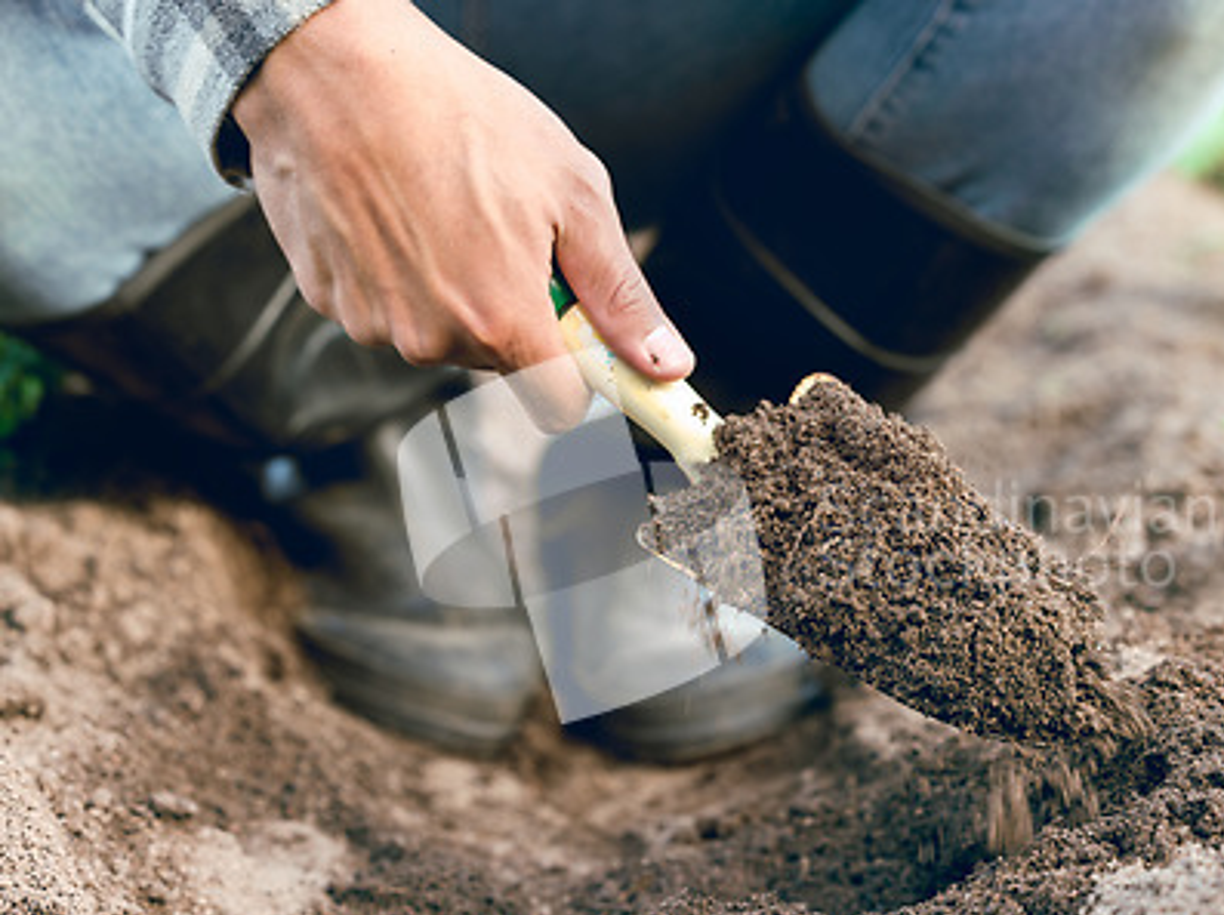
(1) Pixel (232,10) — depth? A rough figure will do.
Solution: Roughly 61 centimetres.
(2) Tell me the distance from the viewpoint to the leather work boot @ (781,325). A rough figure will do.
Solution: Roughly 85 centimetres.
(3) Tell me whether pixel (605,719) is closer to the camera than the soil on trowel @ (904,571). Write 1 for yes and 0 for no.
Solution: 0
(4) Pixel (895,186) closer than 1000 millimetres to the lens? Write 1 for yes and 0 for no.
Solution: 1
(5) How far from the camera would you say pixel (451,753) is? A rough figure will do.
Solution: Roughly 88 centimetres.
